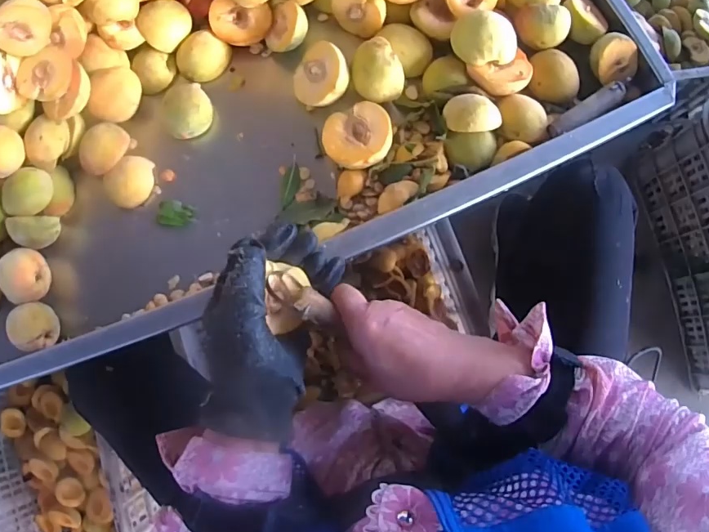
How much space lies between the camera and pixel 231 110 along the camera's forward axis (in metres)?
0.497

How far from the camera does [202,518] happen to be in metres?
0.318

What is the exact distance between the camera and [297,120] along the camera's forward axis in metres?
0.490

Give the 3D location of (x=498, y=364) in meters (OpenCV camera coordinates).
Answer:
(0.097, 0.067, 0.324)

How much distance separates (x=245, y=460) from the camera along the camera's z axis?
1.067ft

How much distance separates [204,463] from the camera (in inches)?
12.53

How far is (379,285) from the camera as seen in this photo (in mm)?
655

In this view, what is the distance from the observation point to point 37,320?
0.412 metres

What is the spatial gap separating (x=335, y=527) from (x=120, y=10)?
19.63 inches

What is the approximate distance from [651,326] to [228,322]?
921mm

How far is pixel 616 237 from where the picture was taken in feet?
1.410

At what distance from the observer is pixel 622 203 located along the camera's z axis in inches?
17.19

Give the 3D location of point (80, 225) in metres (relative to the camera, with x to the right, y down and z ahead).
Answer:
(-0.301, -0.040, 0.495)

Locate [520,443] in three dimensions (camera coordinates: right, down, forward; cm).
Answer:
(12.2, 12.9, 33.3)
